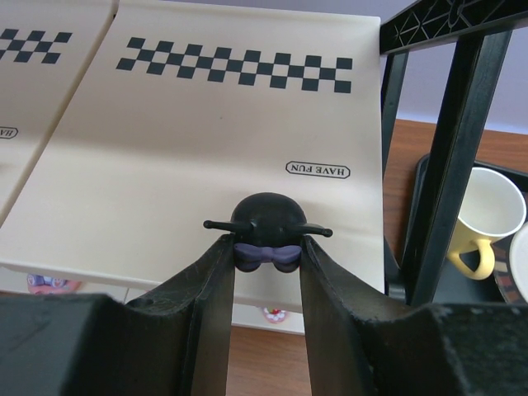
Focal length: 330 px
Should the TCP slide left or right to align with the black post at pixel 479,55?
A. left
B. right
=> B. right
For alignment with the yellow mug, what lateral step should the arm take?
A. left: 239 mm
B. right: 239 mm
=> B. right: 239 mm
How far apart are the fingertips and the small dark figurine?
=> 13 mm.
how much further forward from fingertips to the black post at pixel 479,55
A. 54 mm
B. 104 mm
C. 199 mm
D. 381 mm
=> A. 54 mm
